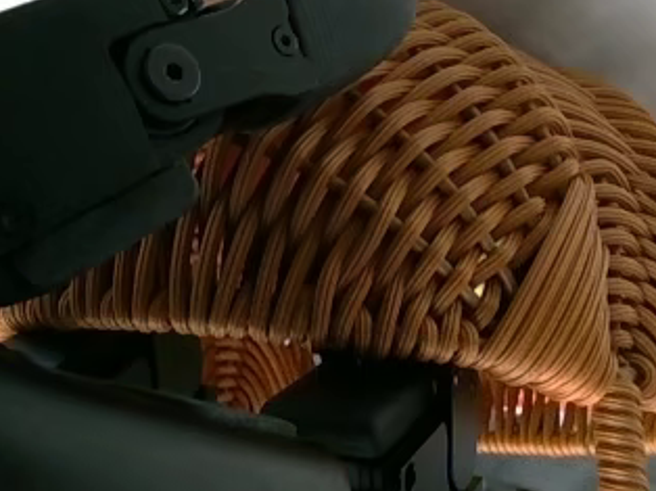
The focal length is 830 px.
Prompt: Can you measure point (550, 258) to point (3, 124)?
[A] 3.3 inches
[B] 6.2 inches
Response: [A] 3.3 inches

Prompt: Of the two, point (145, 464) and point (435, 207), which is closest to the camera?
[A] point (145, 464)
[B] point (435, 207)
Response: [A] point (145, 464)

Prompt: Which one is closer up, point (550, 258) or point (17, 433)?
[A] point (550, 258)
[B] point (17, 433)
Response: [B] point (17, 433)

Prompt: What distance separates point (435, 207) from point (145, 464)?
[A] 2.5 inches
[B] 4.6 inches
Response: [A] 2.5 inches

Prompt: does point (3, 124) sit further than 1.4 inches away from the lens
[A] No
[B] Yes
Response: [B] Yes

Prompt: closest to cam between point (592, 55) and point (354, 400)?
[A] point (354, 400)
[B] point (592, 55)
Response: [A] point (354, 400)

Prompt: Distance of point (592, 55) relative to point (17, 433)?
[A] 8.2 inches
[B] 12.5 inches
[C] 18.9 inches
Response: [A] 8.2 inches

